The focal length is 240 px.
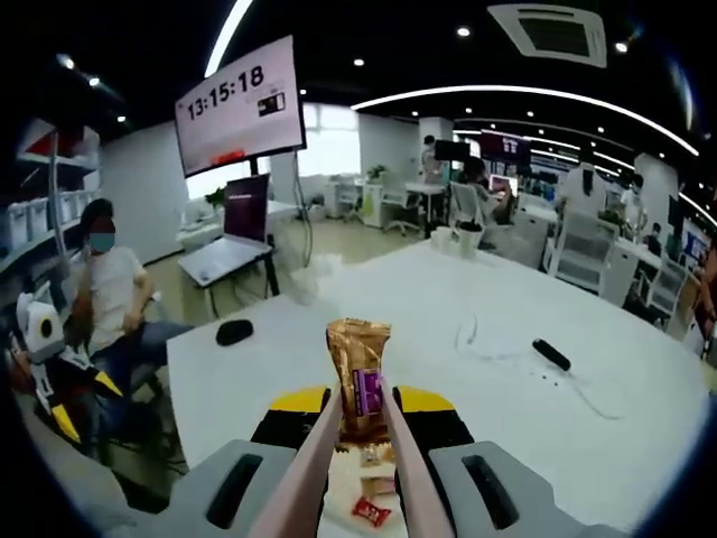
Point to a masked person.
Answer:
[106, 286]

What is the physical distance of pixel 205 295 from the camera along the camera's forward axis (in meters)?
2.256

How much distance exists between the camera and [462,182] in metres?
1.797

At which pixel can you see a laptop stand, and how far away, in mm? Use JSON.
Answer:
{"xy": [223, 261], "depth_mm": 672}

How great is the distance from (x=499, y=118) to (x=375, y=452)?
6384 mm

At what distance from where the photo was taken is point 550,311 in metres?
0.549

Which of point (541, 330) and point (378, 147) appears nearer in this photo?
point (541, 330)

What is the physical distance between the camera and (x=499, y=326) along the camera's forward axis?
51.6 cm

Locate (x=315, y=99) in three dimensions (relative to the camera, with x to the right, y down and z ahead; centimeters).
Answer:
(-99.5, -380.9, 393.3)

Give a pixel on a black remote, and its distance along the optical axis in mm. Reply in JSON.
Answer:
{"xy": [550, 354], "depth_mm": 386}

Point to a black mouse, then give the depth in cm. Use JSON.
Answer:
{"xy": [234, 331], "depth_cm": 49.9}

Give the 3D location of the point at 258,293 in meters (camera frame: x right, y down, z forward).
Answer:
(-1.041, 0.151, 2.222)

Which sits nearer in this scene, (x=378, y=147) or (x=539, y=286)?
(x=539, y=286)

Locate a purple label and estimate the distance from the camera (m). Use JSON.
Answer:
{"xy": [359, 374], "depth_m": 0.122}

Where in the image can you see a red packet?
[369, 512]

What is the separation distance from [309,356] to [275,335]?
11.5 centimetres

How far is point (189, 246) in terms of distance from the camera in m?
1.534

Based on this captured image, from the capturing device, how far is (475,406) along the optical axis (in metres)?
0.332

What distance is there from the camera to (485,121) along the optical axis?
446.6 cm

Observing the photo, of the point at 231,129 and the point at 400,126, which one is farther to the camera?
the point at 400,126

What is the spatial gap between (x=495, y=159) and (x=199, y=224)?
3.063 metres

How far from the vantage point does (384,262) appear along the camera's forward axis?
2.880ft

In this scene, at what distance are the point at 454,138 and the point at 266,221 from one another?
6.434 m
